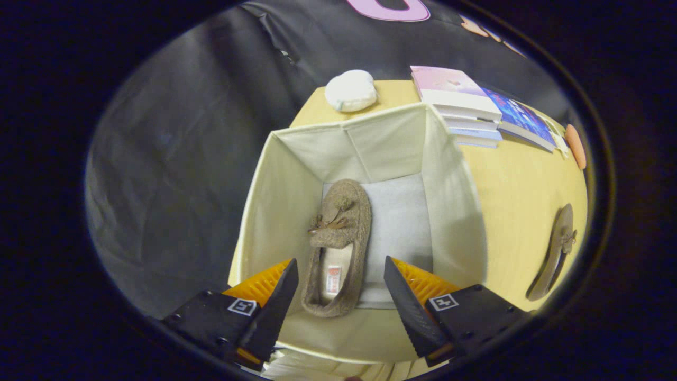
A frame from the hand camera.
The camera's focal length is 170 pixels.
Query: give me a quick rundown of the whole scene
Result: A two-jaw gripper is over an open cream bin holding a brown moccasin-style shoe. The bin is on a light wood-coloured surface with a stack of books, a white rounded item and a similar brown shoe off to the right. Dark, wrinkled material fills the left and top of the view.
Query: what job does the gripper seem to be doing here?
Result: It looks like it's moving a pair of brown shoes into or out of a bin.
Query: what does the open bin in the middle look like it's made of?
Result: Fabric, probably over stiff panels
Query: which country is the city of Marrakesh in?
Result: Marrakesh is in Morocco.
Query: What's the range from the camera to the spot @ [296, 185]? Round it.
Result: around 23cm
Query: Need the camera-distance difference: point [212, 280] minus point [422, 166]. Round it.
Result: around 12cm
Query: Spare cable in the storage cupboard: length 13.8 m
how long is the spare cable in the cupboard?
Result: 13.8 m
